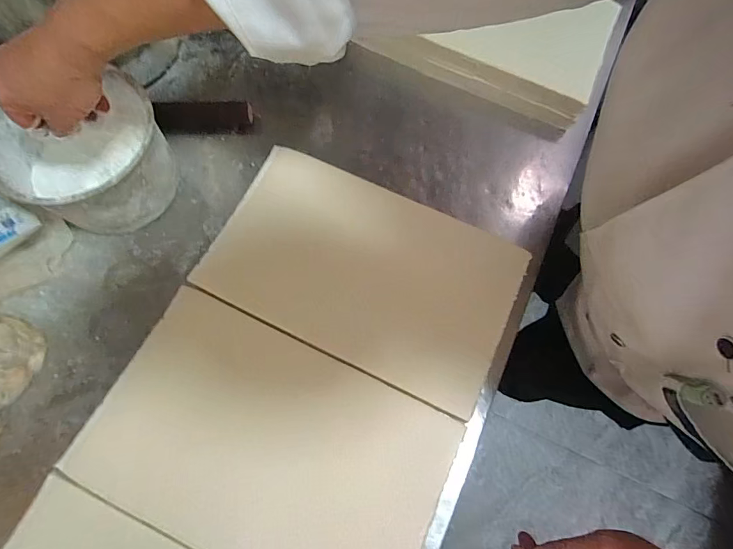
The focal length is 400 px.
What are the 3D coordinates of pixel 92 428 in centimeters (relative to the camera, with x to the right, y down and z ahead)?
(-24.6, 13.8, 35.6)

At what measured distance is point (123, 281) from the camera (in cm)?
42.7

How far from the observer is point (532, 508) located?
3.558ft

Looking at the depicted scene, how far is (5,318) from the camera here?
390mm

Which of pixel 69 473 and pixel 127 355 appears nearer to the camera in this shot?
pixel 69 473

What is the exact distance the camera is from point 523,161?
50.1 centimetres

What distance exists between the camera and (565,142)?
512mm

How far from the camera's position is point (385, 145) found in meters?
0.503

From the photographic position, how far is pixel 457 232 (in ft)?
1.451

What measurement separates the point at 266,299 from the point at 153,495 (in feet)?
0.645

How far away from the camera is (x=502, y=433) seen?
114.5 cm

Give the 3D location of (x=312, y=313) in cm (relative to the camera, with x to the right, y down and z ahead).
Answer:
(-5.5, 4.0, 40.6)

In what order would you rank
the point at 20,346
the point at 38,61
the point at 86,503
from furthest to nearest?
the point at 20,346
the point at 86,503
the point at 38,61

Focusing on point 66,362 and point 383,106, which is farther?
point 383,106

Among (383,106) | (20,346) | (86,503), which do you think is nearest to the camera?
(86,503)

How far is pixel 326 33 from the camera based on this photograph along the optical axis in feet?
0.878

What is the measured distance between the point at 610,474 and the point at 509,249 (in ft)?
3.414

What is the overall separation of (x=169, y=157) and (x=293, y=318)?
0.740 ft

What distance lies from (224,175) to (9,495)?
0.375 m

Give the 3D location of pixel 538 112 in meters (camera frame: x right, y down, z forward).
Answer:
(0.221, -0.208, 0.507)

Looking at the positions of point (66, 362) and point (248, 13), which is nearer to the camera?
point (248, 13)

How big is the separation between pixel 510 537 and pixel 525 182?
3.327 feet

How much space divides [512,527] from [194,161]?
1169 millimetres
